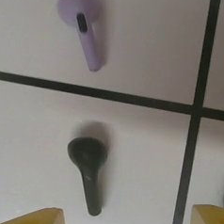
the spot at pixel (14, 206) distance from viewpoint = 170 millimeters
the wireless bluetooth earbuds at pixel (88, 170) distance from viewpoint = 151 millimeters
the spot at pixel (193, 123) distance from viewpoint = 145 millimeters
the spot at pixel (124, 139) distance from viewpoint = 153 millimeters
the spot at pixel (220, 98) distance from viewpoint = 141 millimeters
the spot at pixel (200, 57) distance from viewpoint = 142 millimeters
